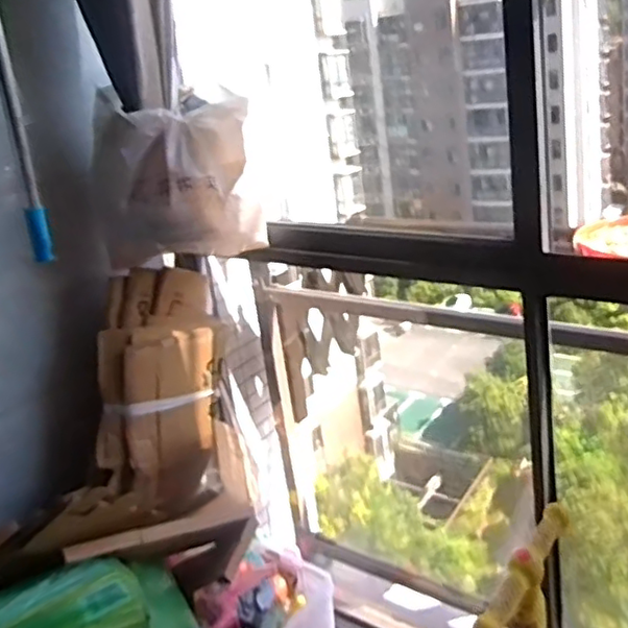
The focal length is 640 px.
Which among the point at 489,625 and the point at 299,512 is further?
the point at 299,512

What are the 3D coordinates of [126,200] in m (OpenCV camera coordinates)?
(-0.345, -0.231, 1.264)

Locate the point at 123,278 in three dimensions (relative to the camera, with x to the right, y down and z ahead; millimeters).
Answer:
(-376, -93, 1388)

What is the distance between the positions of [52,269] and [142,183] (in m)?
0.270

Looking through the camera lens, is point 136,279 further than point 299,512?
No

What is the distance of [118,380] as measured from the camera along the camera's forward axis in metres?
1.386

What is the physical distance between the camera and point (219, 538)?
4.524 ft

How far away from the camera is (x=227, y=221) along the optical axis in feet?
4.221

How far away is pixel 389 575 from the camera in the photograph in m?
1.871

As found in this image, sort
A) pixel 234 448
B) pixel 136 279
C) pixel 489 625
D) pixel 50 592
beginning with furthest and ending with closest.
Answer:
pixel 234 448, pixel 136 279, pixel 50 592, pixel 489 625

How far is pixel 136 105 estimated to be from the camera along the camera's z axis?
1251 millimetres

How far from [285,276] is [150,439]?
19.95 inches

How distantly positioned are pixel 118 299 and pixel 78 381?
0.188 metres

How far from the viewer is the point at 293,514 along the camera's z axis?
1.947 meters

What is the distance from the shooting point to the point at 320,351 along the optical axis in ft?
6.465

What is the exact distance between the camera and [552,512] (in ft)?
3.489

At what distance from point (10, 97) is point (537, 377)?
0.940m

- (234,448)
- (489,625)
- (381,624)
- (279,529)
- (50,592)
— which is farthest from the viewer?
(279,529)

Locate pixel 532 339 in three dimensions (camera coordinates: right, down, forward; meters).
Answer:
(0.399, 0.036, 1.127)

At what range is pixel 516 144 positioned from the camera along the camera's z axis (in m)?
1.001

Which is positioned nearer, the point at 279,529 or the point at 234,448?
the point at 234,448

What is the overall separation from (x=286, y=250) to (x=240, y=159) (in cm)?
26.6

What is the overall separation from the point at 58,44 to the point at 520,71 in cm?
90.6
